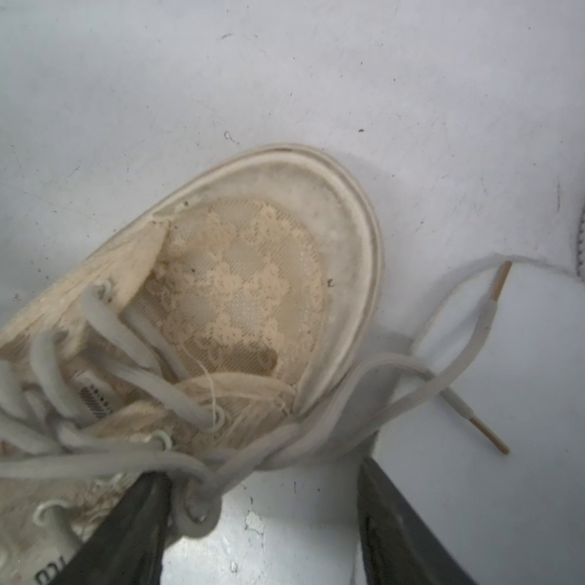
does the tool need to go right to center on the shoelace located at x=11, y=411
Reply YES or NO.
NO
